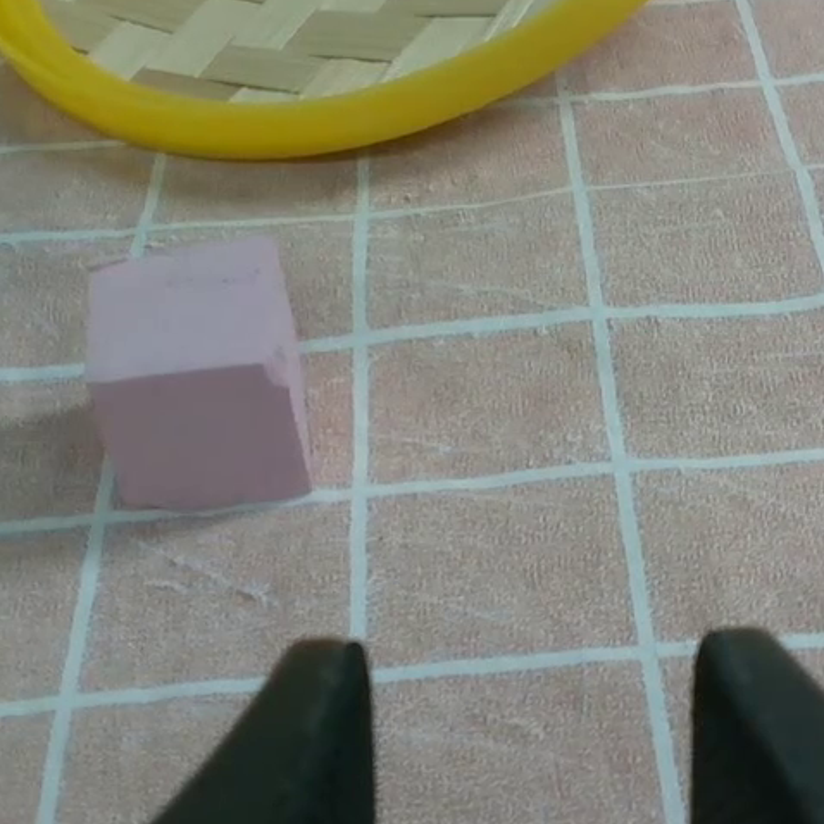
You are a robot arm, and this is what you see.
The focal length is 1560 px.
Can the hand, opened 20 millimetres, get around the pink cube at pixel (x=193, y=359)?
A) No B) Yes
A
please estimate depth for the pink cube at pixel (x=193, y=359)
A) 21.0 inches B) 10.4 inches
B
